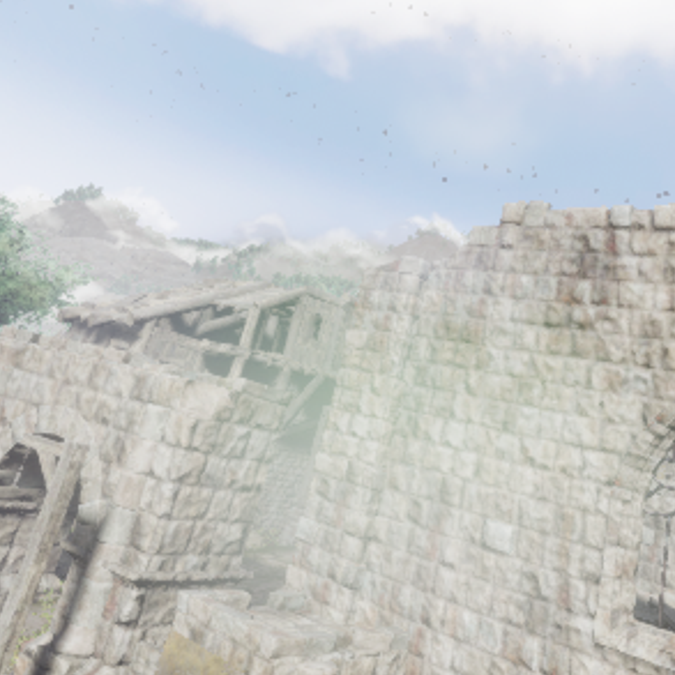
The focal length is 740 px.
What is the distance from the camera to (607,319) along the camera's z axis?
10.8 metres

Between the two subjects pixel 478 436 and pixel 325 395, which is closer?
pixel 478 436

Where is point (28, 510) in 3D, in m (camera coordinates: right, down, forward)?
(-6.91, 3.72, 19.67)

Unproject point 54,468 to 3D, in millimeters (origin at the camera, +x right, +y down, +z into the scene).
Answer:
(-4732, 2078, 14469)

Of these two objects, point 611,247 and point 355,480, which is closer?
point 611,247

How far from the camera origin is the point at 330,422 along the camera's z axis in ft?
44.3

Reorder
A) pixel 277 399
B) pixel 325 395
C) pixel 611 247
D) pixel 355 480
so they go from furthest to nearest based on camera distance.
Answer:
1. pixel 325 395
2. pixel 277 399
3. pixel 355 480
4. pixel 611 247

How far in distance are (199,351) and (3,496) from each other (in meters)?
11.8

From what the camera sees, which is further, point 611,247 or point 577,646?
point 611,247

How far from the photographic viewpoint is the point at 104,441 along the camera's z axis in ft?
55.5

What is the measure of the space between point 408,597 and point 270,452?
6.11 metres

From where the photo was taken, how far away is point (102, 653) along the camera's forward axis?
50.4 feet

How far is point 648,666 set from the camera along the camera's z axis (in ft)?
31.3

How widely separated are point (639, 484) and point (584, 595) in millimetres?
1608

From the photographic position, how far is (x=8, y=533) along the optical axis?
1953cm

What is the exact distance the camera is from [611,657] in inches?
388

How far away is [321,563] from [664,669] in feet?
18.0

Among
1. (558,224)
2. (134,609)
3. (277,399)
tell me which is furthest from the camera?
(277,399)

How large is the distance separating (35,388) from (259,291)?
45.1 ft

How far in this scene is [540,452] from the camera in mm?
11082

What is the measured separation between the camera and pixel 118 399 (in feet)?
55.8

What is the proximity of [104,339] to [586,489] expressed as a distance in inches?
911

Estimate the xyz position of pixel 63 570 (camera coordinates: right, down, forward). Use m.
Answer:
(-7.31, 6.13, 23.79)
